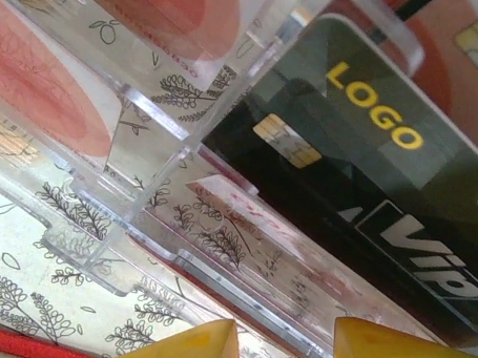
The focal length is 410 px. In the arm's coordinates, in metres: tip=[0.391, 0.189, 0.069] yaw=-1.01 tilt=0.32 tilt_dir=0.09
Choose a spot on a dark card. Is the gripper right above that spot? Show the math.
Dark card: pixel (394, 213)
Going straight down, the gripper lands at: (261, 259)
Gap right in the picture: about 0.015 m
Gap up in the picture: about 0.033 m
Picture right, in the arm's axes = (cos(yaw), sin(yaw)) = (cos(-1.01), sin(-1.01)) = (0.532, -0.847)
Picture up, in the arm's axes = (-sin(yaw), cos(yaw)) = (0.847, 0.532)
Move = gap right * picture right + gap up * picture up = 0.015 * (0.532, -0.847) + 0.033 * (0.847, 0.532) = (0.036, 0.005) m
New position = tip + move = (0.391, 0.189) + (0.036, 0.005) = (0.427, 0.194) m
Distance to move = sqrt(0.036^2 + 0.005^2) = 0.036 m
Lined up (within 0.02 m)? 0.036 >= 0.02, so no
